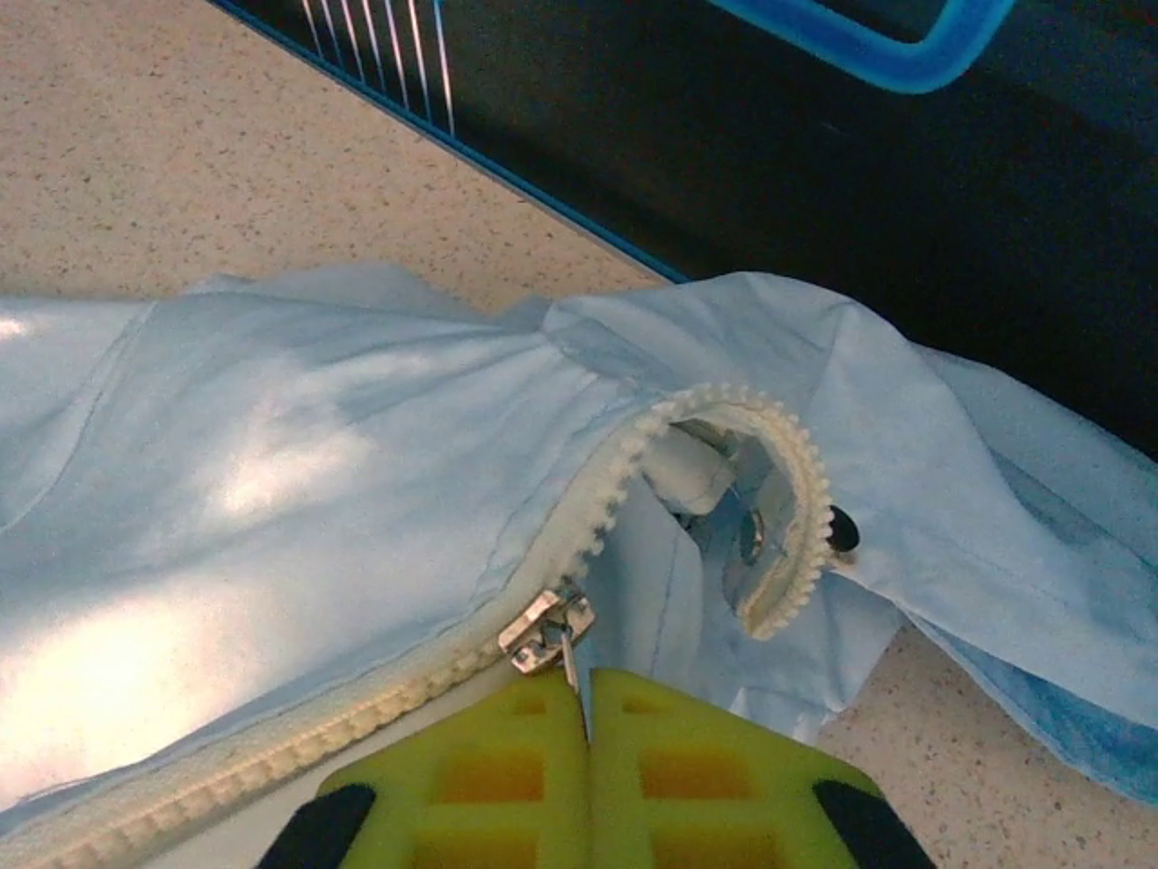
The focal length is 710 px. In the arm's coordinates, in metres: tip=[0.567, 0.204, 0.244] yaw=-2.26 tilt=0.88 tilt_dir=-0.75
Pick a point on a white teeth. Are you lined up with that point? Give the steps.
White teeth: pixel (362, 716)
Where the gripper would land, going straight down: (553, 741)
Offset right in the image: about -0.030 m
Offset up in the image: about -0.001 m
Image right, in the arm's axes = (cos(yaw), sin(yaw)) = (cos(-2.26), sin(-2.26)) = (-0.636, -0.772)
Image up, in the arm's axes = (-sin(yaw), cos(yaw)) = (0.772, -0.636)
Move = offset right * image right + offset up * image up = -0.030 * (-0.636, -0.772) + (-0.001) * (0.772, -0.636) = (0.018, 0.024) m
Goal = tip + move = (0.567, 0.204) + (0.018, 0.024) = (0.585, 0.228) m
Length of the move = sqrt(0.018^2 + 0.024^2) = 0.030 m
Lined up (within 0.02 m)? 0.030 >= 0.02, so no
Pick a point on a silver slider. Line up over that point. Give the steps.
Silver slider: pixel (540, 634)
Where the gripper would land, going straight down: (553, 741)
Offset right in the image: about -0.007 m
Offset up in the image: about 0.008 m
Image right, in the arm's axes = (cos(yaw), sin(yaw)) = (cos(-2.26), sin(-2.26)) = (-0.636, -0.772)
Image up, in the arm's axes = (-sin(yaw), cos(yaw)) = (0.772, -0.636)
Move = offset right * image right + offset up * image up = -0.007 * (-0.636, -0.772) + 0.008 * (0.772, -0.636) = (0.011, 0.000) m
Goal = tip + move = (0.567, 0.204) + (0.011, 0.000) = (0.578, 0.204) m
Length of the move = sqrt(0.011^2 + 0.000^2) = 0.011 m
Lined up before the move (within 0.02 m)? 0.011 < 0.02, so yes
